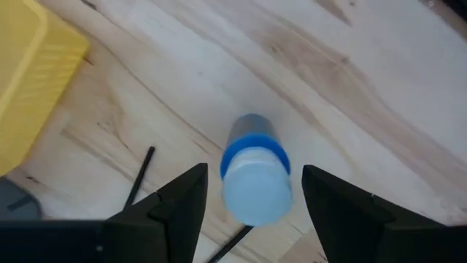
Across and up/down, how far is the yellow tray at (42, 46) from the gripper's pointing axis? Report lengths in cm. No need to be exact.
left by 11, then up by 5
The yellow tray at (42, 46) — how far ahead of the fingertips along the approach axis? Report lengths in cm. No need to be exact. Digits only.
4
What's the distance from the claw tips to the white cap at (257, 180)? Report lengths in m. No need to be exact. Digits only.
0.02
